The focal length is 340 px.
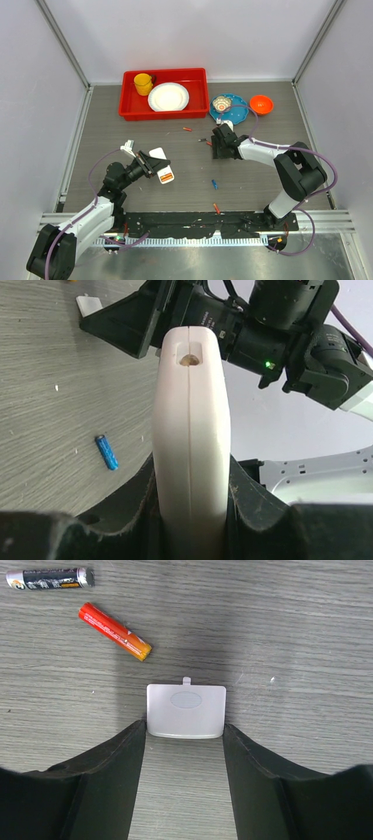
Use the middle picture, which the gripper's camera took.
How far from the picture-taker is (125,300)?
325 millimetres

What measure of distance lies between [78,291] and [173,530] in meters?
0.342

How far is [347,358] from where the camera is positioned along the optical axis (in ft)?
1.055

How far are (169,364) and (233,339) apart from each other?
10.11 inches

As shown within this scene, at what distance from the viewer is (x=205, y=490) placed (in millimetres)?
75

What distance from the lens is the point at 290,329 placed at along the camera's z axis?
0.308m

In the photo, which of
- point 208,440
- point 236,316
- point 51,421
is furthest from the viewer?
point 236,316

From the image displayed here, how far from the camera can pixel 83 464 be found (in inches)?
12.99

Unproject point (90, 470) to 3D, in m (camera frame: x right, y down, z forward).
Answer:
(-0.096, 0.050, 0.338)

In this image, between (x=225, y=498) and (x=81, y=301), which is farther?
(x=81, y=301)

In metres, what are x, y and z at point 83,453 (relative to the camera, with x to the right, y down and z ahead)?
(-0.101, 0.032, 0.332)

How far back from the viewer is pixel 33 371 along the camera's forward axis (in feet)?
0.911

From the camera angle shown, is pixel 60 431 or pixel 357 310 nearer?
pixel 60 431

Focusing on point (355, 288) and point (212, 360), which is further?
point (355, 288)

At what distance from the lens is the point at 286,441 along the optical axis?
0.820m

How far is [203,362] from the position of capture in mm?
84

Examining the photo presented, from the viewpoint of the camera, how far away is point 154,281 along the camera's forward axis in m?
0.308

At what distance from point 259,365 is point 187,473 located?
278 mm

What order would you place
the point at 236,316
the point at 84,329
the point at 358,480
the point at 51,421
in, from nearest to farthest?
the point at 51,421
the point at 236,316
the point at 84,329
the point at 358,480

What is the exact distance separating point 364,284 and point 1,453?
766 mm

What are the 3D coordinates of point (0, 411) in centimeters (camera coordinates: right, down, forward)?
(-13.1, -0.6, 24.0)

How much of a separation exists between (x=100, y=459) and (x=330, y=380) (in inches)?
9.75

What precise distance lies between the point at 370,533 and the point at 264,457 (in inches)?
32.84
